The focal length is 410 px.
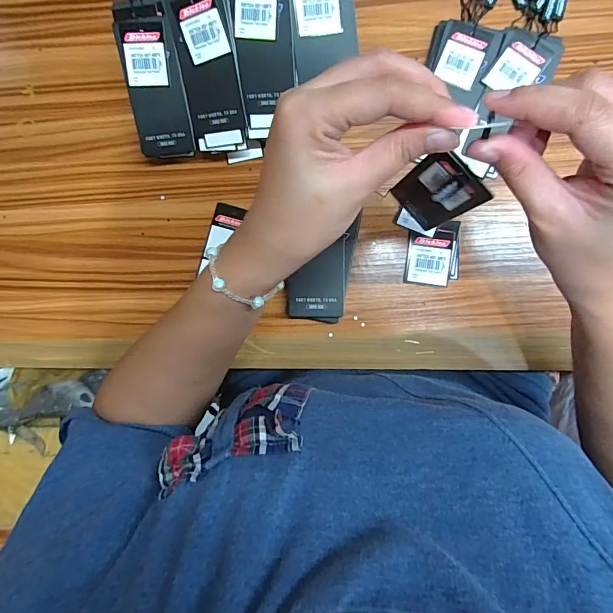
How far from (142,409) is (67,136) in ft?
0.98

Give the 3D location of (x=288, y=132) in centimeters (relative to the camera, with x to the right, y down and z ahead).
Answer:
(-0.7, -7.7, 17.0)

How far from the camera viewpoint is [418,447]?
0.24m

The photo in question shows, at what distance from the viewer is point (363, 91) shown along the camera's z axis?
15.8cm

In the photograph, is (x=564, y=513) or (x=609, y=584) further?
(x=564, y=513)

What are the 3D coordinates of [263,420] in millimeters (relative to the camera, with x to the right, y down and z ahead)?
(-24, 63, 241)

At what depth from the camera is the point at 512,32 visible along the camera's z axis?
0.32 meters

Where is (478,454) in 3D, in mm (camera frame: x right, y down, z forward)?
(96, 80, 237)

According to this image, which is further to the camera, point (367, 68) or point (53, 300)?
point (53, 300)

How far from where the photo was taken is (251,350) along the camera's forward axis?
394 mm

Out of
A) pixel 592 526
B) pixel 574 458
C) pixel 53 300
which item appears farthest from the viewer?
pixel 53 300

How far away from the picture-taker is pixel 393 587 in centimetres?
17.9

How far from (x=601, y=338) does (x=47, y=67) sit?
0.54m

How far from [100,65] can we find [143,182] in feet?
0.42

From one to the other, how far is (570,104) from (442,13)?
28.1 cm

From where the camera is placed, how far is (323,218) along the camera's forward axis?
19.1cm

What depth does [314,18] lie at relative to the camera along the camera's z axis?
0.31 m

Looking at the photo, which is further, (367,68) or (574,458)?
(574,458)

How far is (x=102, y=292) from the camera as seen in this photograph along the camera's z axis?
1.344 ft

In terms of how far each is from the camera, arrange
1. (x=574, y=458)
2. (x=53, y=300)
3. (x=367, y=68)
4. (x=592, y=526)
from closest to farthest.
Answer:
(x=367, y=68)
(x=592, y=526)
(x=574, y=458)
(x=53, y=300)

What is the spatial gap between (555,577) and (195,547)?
0.502 ft

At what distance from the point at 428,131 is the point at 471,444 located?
0.17 m

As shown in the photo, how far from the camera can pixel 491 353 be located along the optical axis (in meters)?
0.37
